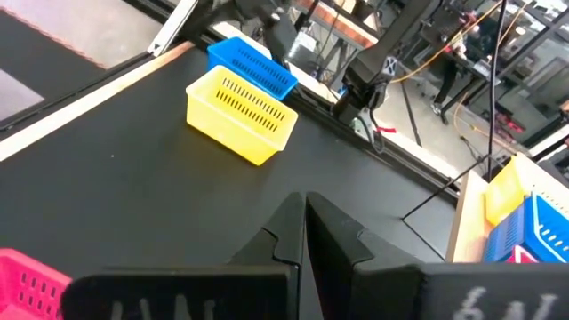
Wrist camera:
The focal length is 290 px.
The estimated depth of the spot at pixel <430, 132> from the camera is 339 cm.
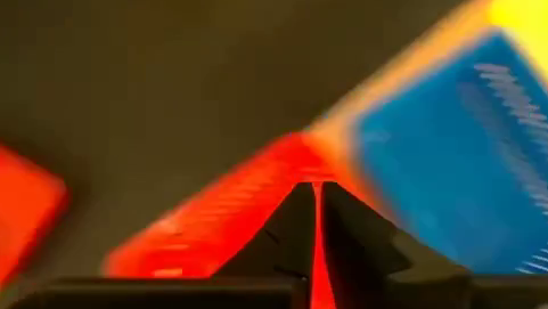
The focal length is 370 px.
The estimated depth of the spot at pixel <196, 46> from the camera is 42 cm.
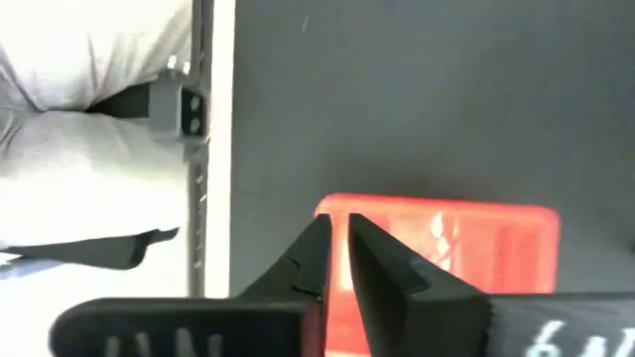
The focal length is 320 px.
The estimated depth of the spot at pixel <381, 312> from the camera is 7 cm.
